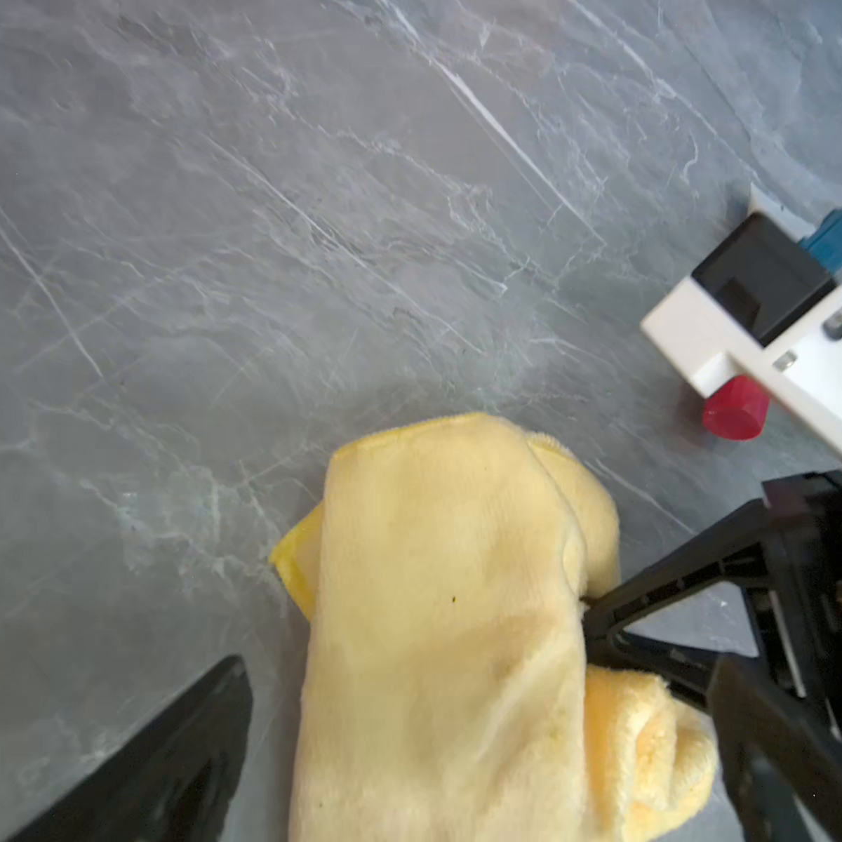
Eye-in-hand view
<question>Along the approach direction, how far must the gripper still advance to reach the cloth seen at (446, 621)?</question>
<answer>Roughly 0.042 m.</answer>
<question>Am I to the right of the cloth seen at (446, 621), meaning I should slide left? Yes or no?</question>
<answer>yes</answer>
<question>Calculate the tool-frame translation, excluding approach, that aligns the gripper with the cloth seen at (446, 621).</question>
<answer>Left: 0.013 m and down: 0.033 m.</answer>
